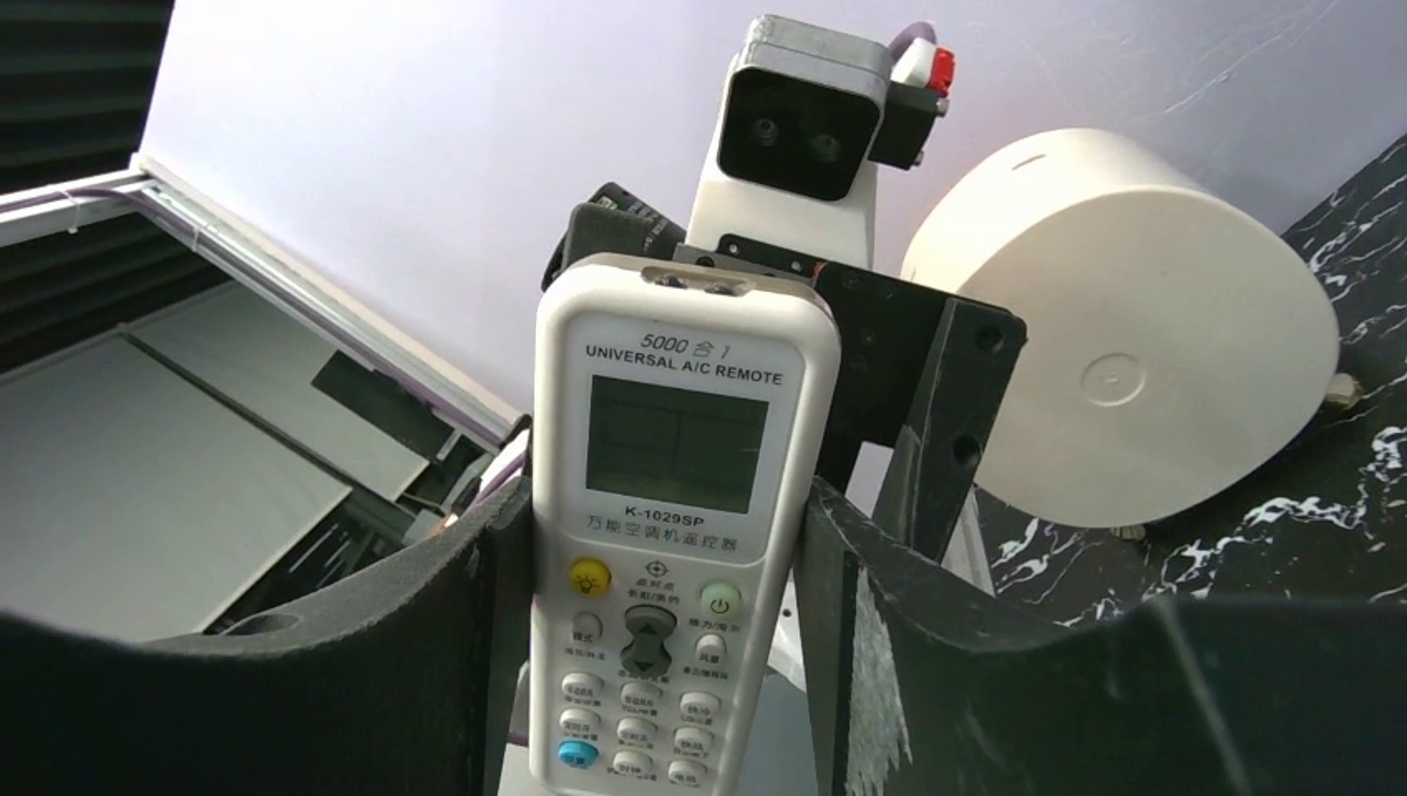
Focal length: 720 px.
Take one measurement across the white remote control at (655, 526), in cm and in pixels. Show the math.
Real span ≈ 4.5 cm
Edge pixels: (536, 521), (794, 533)
Span in the image = √((794 − 536)² + (533 − 521)²) = 258 px
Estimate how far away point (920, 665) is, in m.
0.065
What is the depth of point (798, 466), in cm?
11.9
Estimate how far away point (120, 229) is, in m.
2.984
